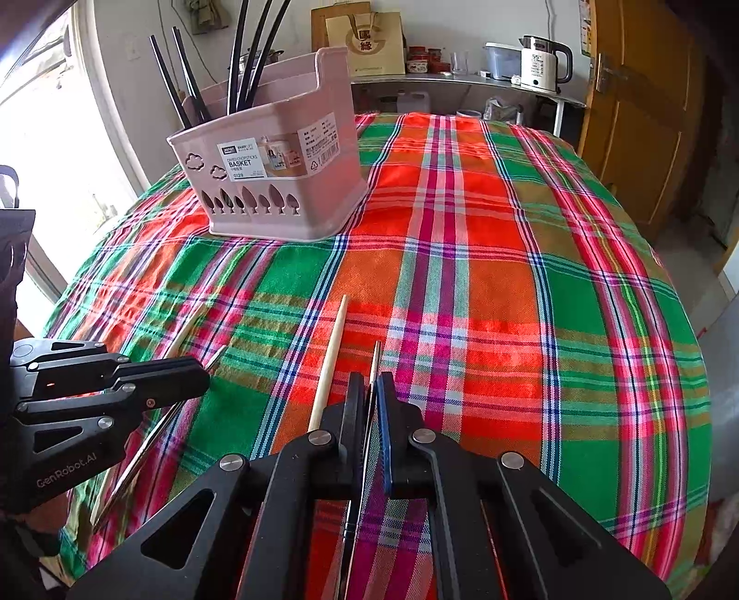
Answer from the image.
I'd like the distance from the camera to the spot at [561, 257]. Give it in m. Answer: 0.166m.
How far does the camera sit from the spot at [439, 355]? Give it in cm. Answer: 13.9cm.
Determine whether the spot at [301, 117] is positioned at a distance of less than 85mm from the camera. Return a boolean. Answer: False
